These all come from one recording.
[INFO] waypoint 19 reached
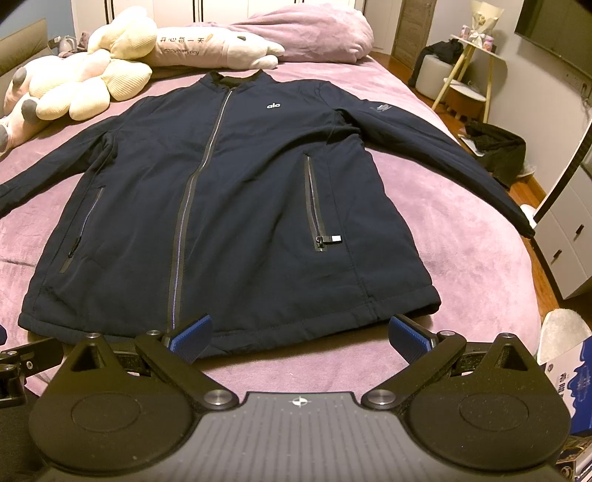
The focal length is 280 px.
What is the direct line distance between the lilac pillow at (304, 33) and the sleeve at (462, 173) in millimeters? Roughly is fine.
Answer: The segment joining the lilac pillow at (304, 33) and the sleeve at (462, 173) has a length of 771 mm.
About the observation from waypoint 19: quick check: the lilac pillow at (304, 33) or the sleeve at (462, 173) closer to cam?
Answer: Looking at the lilac pillow at (304, 33) and the sleeve at (462, 173), the camera sits closer to the sleeve.
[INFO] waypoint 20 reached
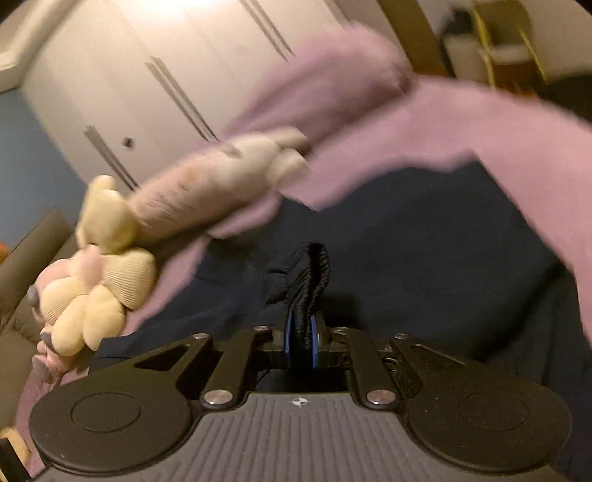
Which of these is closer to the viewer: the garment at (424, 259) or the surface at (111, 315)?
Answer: Checking the garment at (424, 259) against the surface at (111, 315), the one with less depth is the garment at (424, 259).
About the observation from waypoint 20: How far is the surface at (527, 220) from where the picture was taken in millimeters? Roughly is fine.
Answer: The range from the camera to the surface at (527, 220) is 158 mm.
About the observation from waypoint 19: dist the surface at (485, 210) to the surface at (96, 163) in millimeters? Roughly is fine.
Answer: The segment joining the surface at (485, 210) and the surface at (96, 163) has a length of 674 mm.
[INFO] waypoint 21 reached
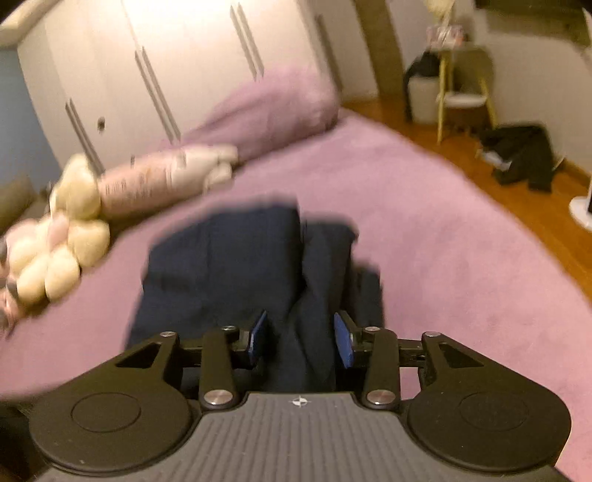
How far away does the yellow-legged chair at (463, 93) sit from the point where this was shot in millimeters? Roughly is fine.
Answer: In this image, the depth of the yellow-legged chair at (463, 93) is roughly 1543 mm.
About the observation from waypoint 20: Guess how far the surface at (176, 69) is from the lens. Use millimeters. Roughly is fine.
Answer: The surface at (176, 69) appears at a camera distance of 1511 mm.
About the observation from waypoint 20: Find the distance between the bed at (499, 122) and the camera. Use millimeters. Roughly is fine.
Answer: Relative to the camera, the bed at (499, 122) sits at a depth of 307 mm.
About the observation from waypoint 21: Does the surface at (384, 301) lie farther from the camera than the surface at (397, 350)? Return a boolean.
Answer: True
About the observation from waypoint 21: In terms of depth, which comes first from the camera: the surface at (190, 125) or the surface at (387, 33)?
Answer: Depth-wise, of the surface at (190, 125) and the surface at (387, 33), the nearer is the surface at (190, 125).
